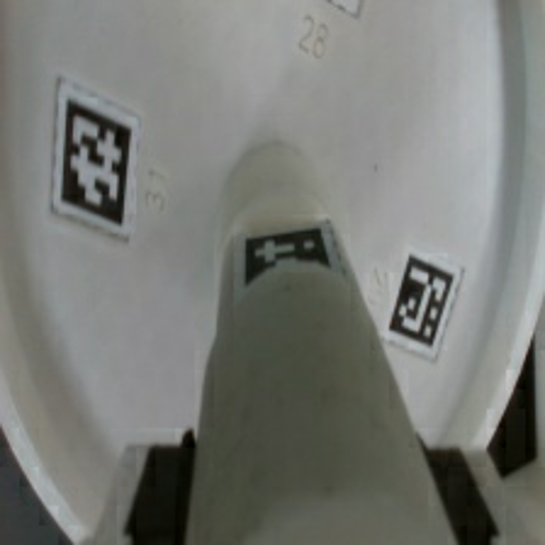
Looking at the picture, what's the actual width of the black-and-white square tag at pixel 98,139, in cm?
2.4 cm
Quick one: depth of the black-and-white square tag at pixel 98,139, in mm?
126 mm
